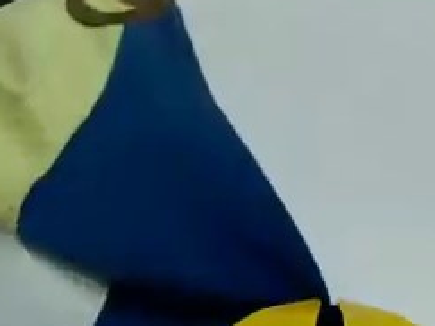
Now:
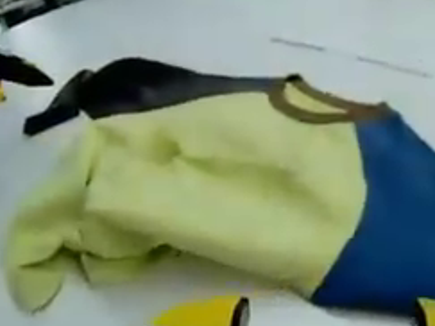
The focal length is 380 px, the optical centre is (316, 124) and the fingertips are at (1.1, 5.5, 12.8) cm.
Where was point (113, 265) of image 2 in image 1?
out of view
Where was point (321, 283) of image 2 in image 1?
[16, 229]
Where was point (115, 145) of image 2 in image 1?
out of view
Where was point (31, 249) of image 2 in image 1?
out of view
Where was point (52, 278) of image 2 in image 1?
out of view
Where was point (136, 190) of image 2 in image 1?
out of view
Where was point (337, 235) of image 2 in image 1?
[33, 172]
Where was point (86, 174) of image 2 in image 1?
out of view
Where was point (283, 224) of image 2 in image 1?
[0, 158]
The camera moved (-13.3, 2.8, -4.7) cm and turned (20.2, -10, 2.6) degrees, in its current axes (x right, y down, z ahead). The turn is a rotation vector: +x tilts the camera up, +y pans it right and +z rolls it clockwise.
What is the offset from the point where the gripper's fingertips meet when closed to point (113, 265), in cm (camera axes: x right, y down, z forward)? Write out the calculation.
Match in image 1: out of view, so can't triangulate
Estimated depth ≈ 20.2 cm
Right of the camera ≈ -12.7 cm
Down from the camera ≈ 8.9 cm
From the fingertips = (right, down, depth) - fingertips = (-12.7, 8.9, 20.2) - (1.1, 5.5, 12.8) = (-13.8, 3.4, 7.4) cm
If I closed now, would that point be between the fingertips? no
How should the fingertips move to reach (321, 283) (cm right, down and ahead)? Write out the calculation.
Match in image 1: (16, 229)
Lens distortion: too large to triangulate
Estimated depth ≈ 19.0 cm
Right of the camera ≈ 0.3 cm
Down from the camera ≈ 8.5 cm
From the fingertips = (right, down, depth) - fingertips = (0.3, 8.5, 19.0) - (1.1, 5.5, 12.8) = (-0.8, 3.0, 6.2) cm
If I closed now, would that point be between the fingertips? no
